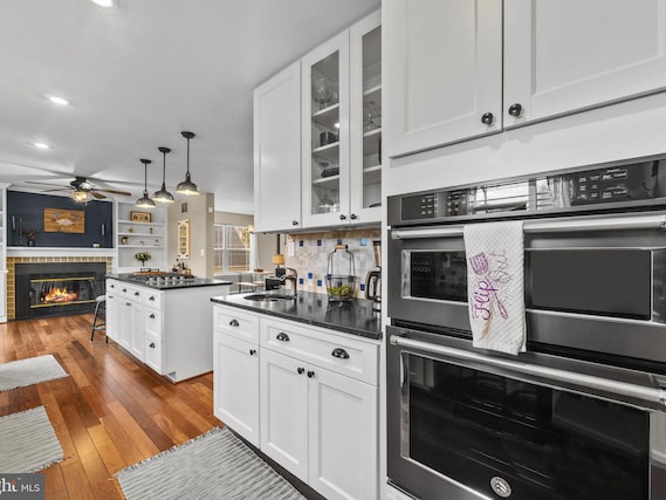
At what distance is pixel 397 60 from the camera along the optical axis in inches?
47.6

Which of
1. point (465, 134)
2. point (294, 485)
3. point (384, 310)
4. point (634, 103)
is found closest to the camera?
point (634, 103)

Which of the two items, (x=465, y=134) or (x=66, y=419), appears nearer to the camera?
(x=465, y=134)

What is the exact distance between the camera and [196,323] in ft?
10.4

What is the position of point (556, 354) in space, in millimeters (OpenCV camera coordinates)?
(610, 284, 860)

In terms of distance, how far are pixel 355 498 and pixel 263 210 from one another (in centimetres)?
174

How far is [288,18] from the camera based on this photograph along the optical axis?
68.6 inches

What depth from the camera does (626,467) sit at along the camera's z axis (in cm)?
76

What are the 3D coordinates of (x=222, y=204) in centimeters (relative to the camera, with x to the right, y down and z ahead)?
(-272, -113, 797)

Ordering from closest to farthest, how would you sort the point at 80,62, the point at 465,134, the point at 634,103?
the point at 634,103, the point at 465,134, the point at 80,62

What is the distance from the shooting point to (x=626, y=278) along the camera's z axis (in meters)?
0.76

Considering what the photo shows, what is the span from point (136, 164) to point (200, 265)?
2363 millimetres

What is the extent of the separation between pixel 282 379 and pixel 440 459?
33.1 inches

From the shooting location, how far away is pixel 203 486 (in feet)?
5.58

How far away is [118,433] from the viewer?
2186 mm

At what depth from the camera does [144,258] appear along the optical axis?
6532 mm

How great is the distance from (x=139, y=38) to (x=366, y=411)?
237cm

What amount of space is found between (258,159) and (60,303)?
629 centimetres

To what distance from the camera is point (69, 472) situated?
5.92 ft

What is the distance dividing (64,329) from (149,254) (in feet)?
7.60

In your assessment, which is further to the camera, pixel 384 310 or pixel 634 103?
pixel 384 310

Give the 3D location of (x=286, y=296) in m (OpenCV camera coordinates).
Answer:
(-0.34, 0.34, 2.33)

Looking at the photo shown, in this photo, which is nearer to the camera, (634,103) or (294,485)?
(634,103)
